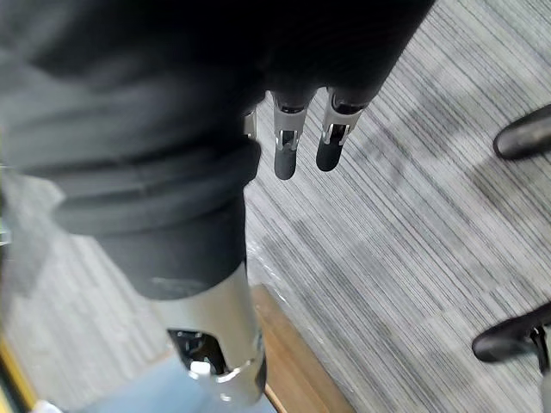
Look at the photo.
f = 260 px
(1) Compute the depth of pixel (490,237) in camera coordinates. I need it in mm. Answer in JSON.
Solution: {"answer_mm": 427}
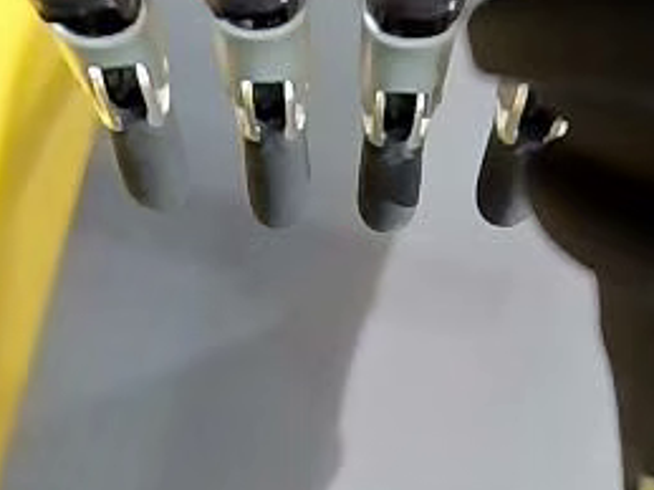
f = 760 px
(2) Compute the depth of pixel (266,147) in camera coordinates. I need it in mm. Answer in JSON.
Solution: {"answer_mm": 162}
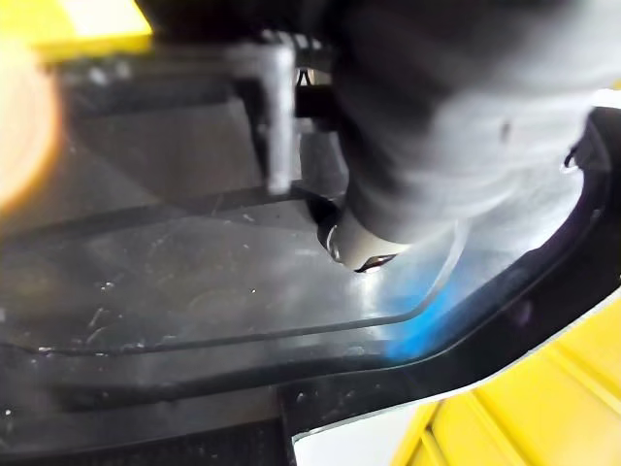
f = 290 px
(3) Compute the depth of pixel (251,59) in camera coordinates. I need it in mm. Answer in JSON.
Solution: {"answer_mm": 76}
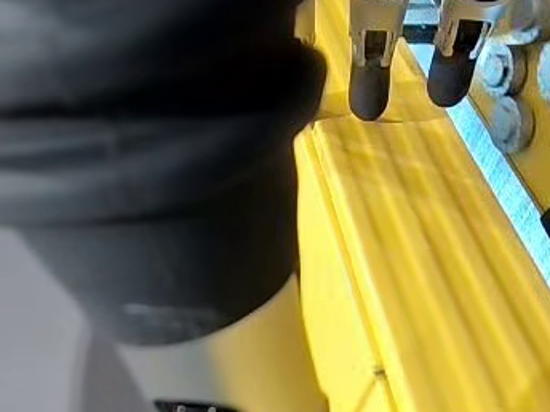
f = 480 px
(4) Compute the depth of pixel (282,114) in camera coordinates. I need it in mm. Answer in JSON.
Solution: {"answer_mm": 66}
